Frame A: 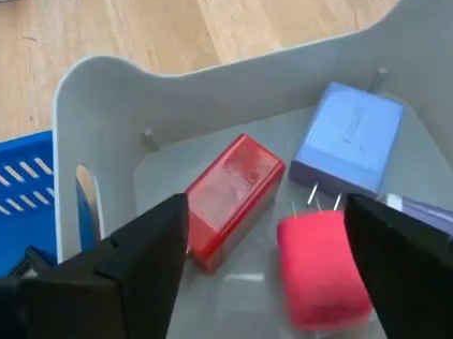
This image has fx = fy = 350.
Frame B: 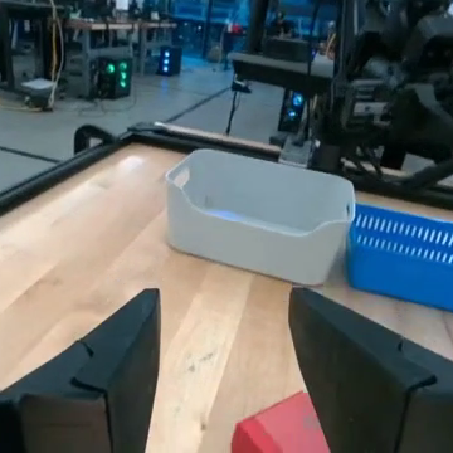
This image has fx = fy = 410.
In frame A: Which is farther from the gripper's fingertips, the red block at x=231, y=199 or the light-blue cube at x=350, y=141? The light-blue cube.
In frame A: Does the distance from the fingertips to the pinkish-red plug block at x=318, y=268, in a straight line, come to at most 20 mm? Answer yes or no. No.
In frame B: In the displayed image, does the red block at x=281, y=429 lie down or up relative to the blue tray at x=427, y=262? Down.
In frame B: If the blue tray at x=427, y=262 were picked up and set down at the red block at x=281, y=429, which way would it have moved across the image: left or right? Left.
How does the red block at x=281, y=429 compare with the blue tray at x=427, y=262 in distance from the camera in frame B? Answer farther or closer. Closer.
